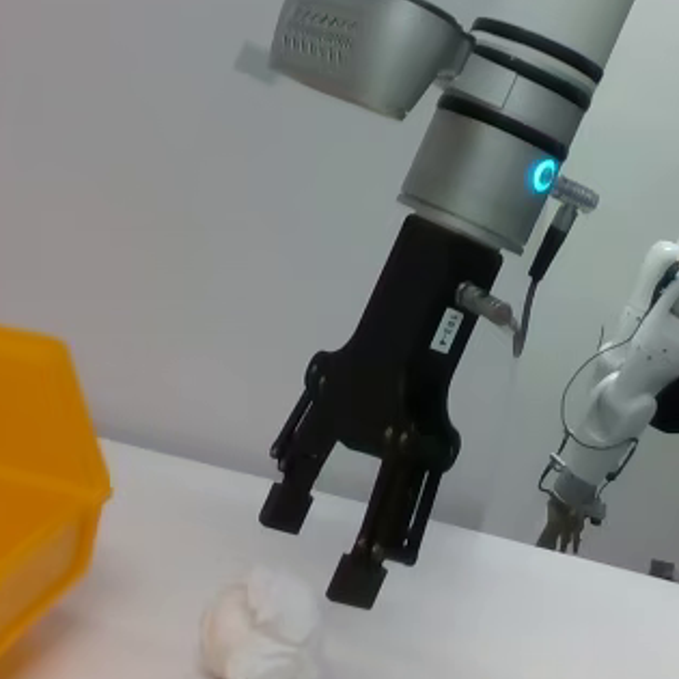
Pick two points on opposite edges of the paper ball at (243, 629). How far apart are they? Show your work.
Real size ~ 4.7 cm
Edges: (203, 629), (317, 629)
Apparent size = 317 - 203 = 114 px
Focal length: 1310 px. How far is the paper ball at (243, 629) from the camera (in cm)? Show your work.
Distance = focal length * real size / apparent size = 1310 * 4.7 / 114 = 54.0 cm
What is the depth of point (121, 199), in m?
0.842
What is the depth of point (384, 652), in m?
0.588
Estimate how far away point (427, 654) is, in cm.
59.4
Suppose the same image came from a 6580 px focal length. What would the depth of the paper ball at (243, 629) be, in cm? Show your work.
Distance = focal length * real size / apparent size = 6580 * 4.7 / 114 = 271.3 cm
